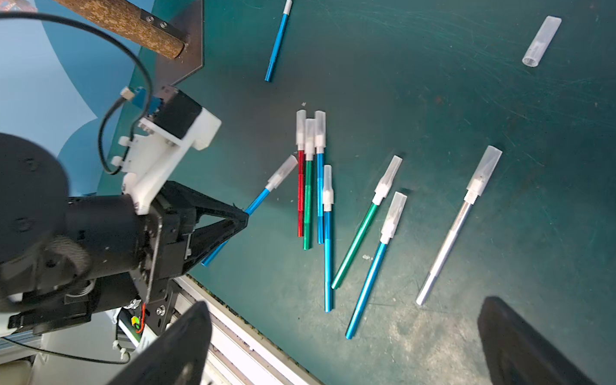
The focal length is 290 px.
So how far away from us is the spot at pixel (x=318, y=59) in this picture? No need to be exact. Reply in plain English.
Answer: Close to 36 centimeters.
So how far away from us is the spot at pixel (x=523, y=29) in this picture? No need to be exact. Reply in plain English.
Answer: Close to 22 centimeters.
So how far away from us is the loose cap at (x=541, y=42) in this picture? No need to be exact. Reply in plain English.
Answer: Close to 21 centimeters.
So how far away from us is the spot at pixel (x=416, y=47) in this picture? No need to be exact. Reply in plain English.
Answer: Close to 28 centimeters.
So how far away from us is the spot at pixel (x=92, y=362) in this picture? No need to be exact. Reply in plain English.
Answer: Close to 58 centimeters.
So how far away from us is the spot at pixel (x=136, y=381) in this picture? No need to be exact. Reply in plain English.
Answer: Close to 8 centimeters.
ok so the spot at pixel (x=66, y=66) and the spot at pixel (x=577, y=81), which one is further away from the camera in this shot
Reply in plain English.
Answer: Farther: the spot at pixel (x=66, y=66)
how far is the spot at pixel (x=416, y=47) from the loose cap at (x=541, y=42) in real life
No need to be exact. Reply in plain English.
Answer: Around 11 centimeters.
